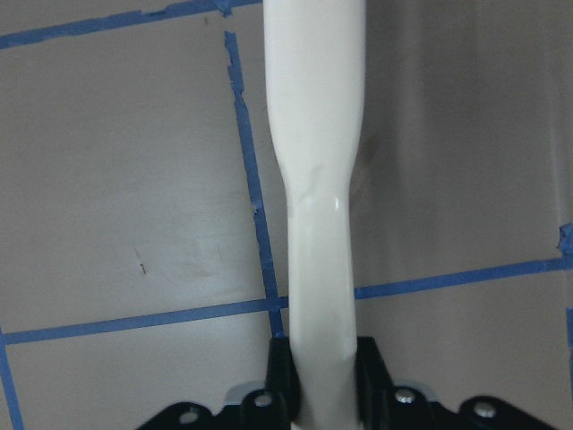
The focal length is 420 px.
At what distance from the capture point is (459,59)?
0.317 meters

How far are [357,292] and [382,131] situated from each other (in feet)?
0.431

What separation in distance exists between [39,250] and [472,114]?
367 mm

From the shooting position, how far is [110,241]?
34.3 cm

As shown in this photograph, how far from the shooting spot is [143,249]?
343 mm

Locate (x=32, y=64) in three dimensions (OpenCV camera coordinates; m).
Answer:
(-0.203, -0.121, 0.327)

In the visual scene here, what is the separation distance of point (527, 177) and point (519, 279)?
3.22 inches

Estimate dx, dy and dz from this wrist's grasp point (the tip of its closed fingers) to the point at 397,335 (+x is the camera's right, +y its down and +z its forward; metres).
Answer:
(0.078, 0.041, 0.185)

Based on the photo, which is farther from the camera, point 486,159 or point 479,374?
point 479,374

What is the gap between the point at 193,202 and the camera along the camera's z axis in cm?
33.7

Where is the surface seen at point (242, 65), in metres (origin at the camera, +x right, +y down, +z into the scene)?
(-0.036, -0.117, 0.323)

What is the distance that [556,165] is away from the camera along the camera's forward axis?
325 millimetres

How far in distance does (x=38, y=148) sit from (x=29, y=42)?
0.082m

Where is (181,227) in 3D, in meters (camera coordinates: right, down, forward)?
(-0.088, 0.009, 0.340)

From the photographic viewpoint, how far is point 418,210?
0.332 m

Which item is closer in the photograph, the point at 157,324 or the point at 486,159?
the point at 486,159

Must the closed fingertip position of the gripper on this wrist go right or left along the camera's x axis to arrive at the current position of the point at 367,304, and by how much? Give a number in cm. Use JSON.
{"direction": "right", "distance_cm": 5.2}

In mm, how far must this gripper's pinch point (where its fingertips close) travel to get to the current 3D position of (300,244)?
50

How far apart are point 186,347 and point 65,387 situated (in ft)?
0.374

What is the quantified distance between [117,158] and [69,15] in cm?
11.5

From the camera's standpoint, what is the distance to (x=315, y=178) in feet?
0.491

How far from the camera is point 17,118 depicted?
33.3cm

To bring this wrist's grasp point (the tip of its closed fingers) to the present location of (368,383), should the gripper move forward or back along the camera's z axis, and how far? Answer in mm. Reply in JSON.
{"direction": "back", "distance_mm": 33}

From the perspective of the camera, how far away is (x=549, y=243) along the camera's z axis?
33.2 centimetres
